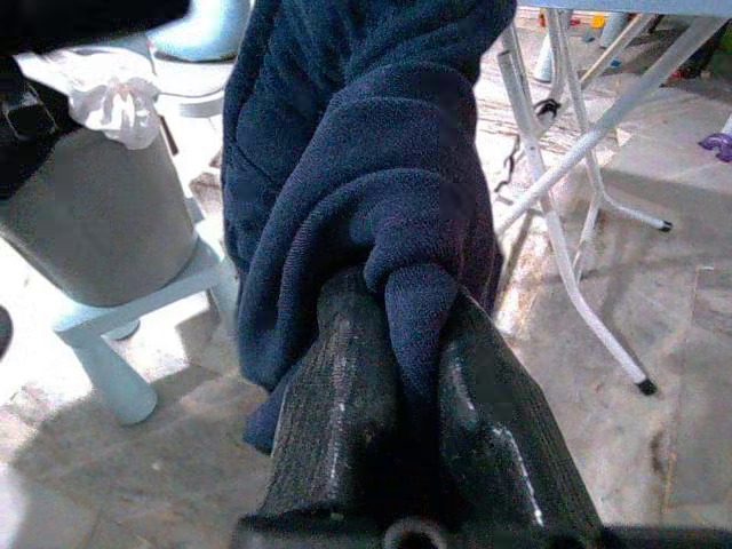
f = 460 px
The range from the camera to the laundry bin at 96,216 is 594 mm.
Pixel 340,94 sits 107 mm from the camera.
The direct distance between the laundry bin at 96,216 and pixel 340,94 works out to 594 mm.
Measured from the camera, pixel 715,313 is 918 mm away.
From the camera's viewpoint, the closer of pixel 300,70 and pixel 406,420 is pixel 406,420.
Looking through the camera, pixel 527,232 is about 1113 mm away.
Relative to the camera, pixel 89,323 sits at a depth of 700 mm.
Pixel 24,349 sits 1011 mm from the camera.
